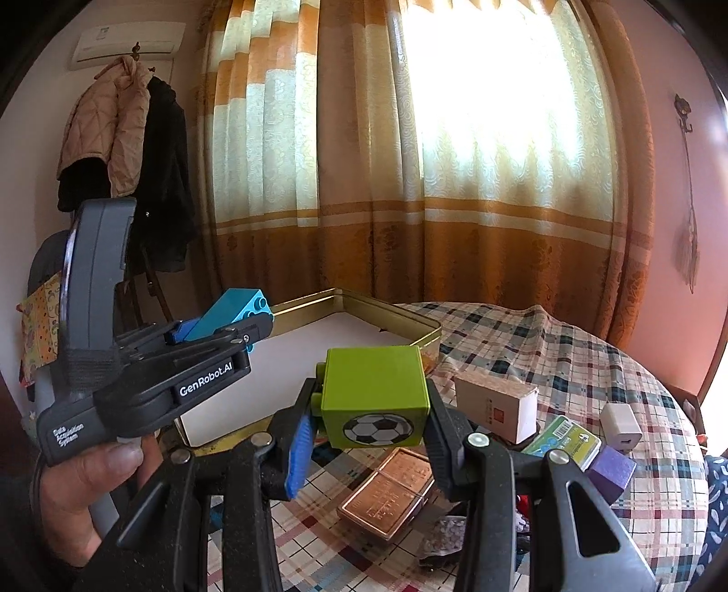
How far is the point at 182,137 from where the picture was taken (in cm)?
93.9

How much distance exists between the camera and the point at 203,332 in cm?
17.6

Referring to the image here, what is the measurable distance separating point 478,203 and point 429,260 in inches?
8.30

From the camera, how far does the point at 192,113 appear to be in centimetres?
108.2

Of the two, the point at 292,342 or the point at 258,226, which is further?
the point at 258,226

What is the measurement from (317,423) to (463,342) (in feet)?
1.040

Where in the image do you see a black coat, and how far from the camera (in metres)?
[164, 182], 0.843 metres

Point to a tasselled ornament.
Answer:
[687, 227]

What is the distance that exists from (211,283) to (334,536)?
165.0cm

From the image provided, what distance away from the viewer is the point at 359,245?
83.3 centimetres

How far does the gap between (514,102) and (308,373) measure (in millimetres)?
760

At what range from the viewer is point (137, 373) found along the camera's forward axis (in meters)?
0.089

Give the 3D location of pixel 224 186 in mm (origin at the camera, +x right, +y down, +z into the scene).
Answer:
(-729, -648, 1188)

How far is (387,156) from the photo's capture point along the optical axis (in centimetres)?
72.8

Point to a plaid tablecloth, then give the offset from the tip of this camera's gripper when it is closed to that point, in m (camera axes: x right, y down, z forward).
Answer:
[569,355], offset (0.272, 0.019, 0.174)

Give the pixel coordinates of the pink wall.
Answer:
(673,296)

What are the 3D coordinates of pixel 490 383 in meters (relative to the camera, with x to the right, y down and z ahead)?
(0.100, 0.056, 0.207)

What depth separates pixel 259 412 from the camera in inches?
9.51

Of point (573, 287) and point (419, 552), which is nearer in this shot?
point (419, 552)

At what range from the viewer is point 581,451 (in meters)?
0.148

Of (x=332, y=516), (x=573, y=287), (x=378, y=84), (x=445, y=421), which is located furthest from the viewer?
(x=378, y=84)

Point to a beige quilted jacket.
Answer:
(109, 118)

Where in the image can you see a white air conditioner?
(129,43)
